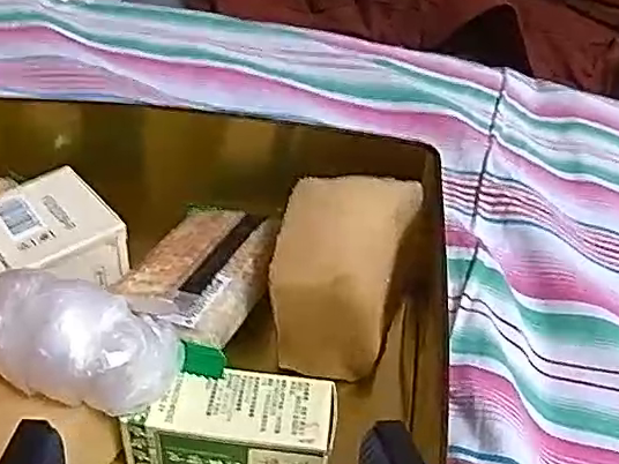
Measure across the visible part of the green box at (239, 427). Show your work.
True span ≈ 6.6 cm
Edges: (135, 415), (332, 439)
Span in pixels = √((332 − 135)² + (439 − 415)²) = 198 px
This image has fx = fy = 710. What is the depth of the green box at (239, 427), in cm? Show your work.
Depth = focal length × true span / span in pixels = 710 × 6.6 / 198 = 23.7 cm
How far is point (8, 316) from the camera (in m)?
0.23
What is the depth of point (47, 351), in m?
0.22
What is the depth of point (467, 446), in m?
0.24
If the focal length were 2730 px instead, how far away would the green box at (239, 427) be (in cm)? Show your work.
Depth = focal length × true span / span in pixels = 2730 × 6.6 / 198 = 91.0 cm
